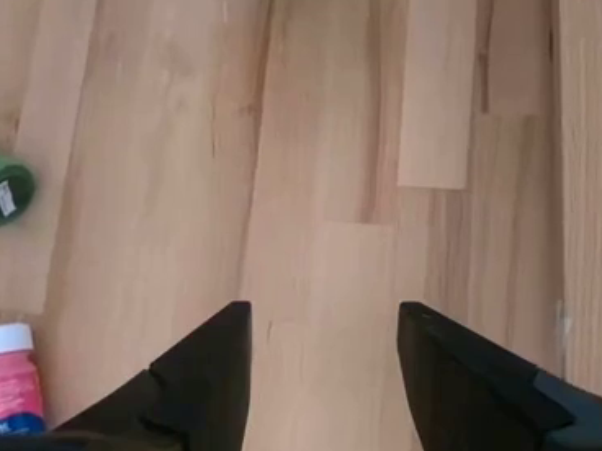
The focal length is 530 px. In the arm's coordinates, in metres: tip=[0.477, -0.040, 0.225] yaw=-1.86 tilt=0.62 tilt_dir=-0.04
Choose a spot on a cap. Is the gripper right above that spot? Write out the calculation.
Cap: pixel (7, 339)
Spot straight below the gripper: (363, 344)
Error right in the picture ≈ -0.219 m
Error up in the picture ≈ 0.003 m
Picture right, in the arm's axes = (cos(yaw), sin(yaw)) = (cos(-1.86), sin(-1.86)) = (-0.285, -0.958)
Picture up, in the arm's axes = (-sin(yaw), cos(yaw)) = (0.958, -0.285)
Move = error right × picture right + error up × picture up = -0.219 × (-0.285, -0.958) + 0.003 × (0.958, -0.285) = (0.065, 0.209) m
Goal = tip + move = (0.477, -0.040) + (0.065, 0.209) = (0.542, 0.169) m
Distance to move = √(0.065² + 0.209²) = 0.219 m
Lined up (within 0.02 m)? 0.219 ≥ 0.02, so no
